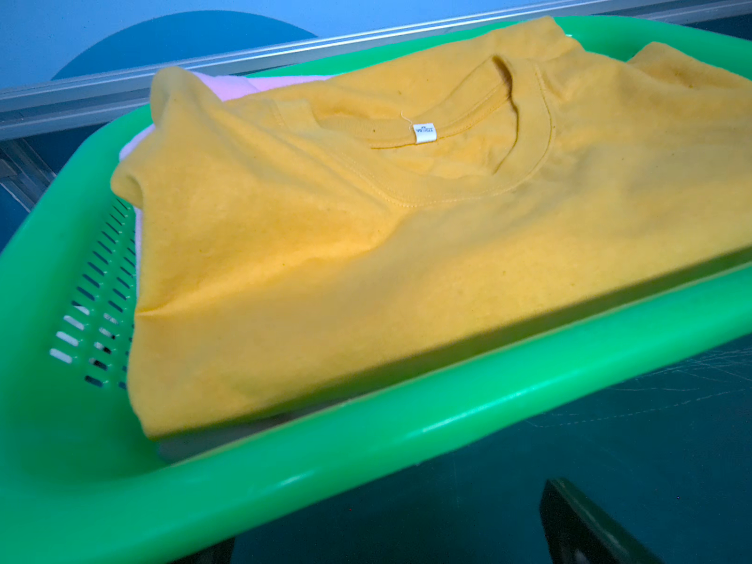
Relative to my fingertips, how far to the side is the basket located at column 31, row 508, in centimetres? 8 cm left.
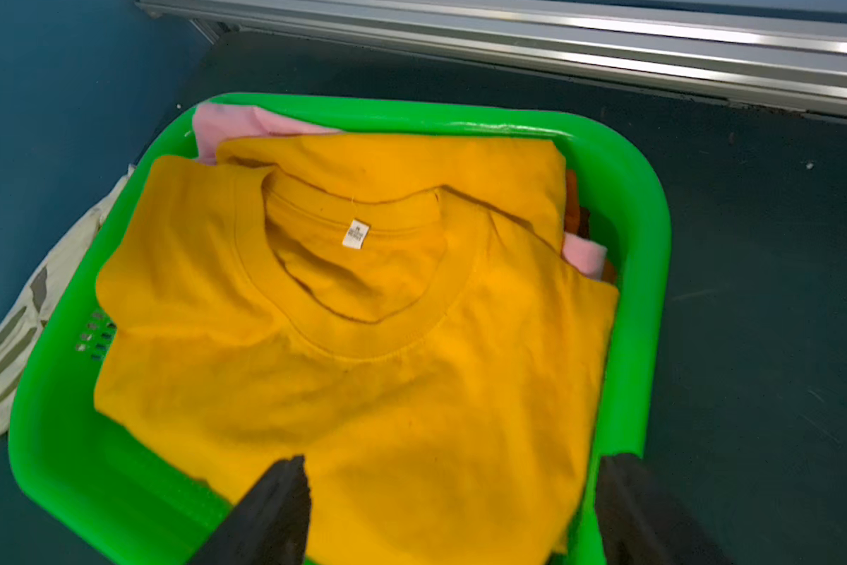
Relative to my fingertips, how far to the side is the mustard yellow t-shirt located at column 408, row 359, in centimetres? 2 cm left.
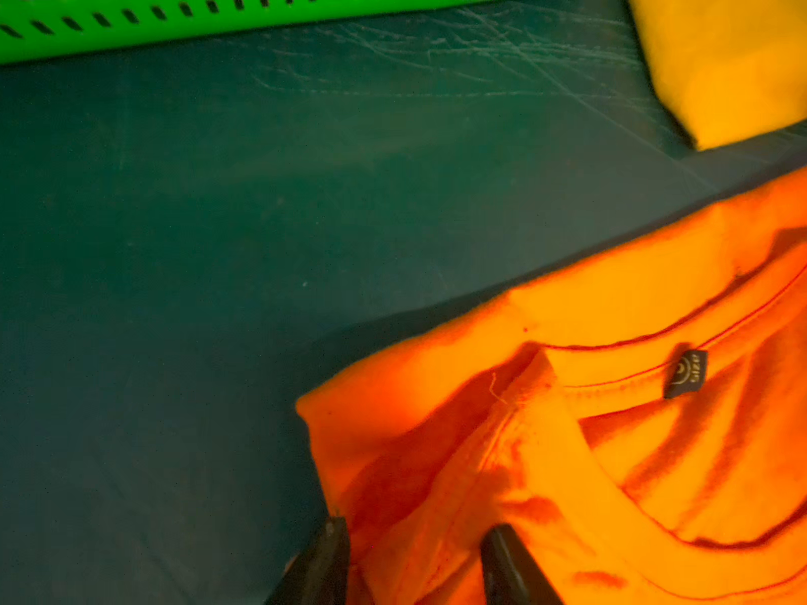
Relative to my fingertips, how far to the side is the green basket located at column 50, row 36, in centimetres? 11 cm left.
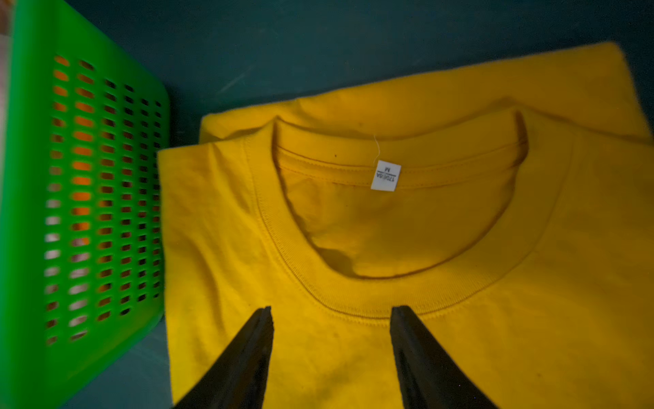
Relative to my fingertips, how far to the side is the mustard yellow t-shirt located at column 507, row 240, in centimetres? 10 cm right.
